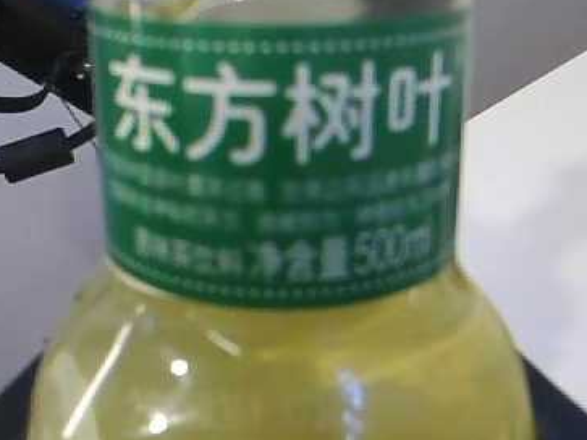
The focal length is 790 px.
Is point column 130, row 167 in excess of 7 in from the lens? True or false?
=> false
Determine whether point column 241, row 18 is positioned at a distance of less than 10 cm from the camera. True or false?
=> true
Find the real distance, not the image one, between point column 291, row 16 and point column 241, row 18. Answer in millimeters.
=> 4 mm
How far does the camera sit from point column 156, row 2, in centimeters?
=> 6.9 cm
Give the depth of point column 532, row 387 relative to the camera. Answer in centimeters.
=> 9.9 cm
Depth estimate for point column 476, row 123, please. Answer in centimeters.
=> 82.6 cm
